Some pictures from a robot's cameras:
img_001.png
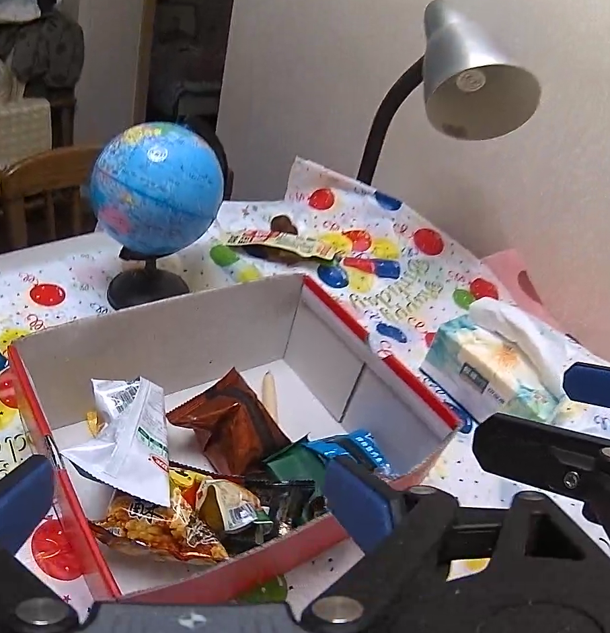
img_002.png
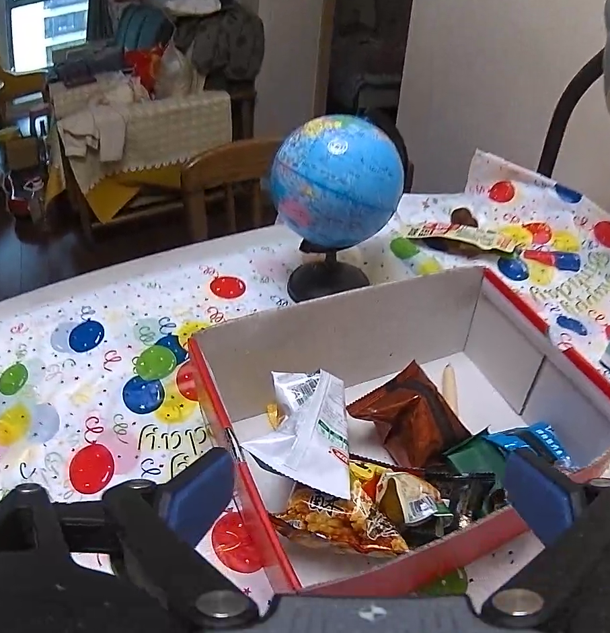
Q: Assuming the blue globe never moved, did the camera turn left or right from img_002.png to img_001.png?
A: right
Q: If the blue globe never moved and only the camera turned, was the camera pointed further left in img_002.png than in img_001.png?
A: yes
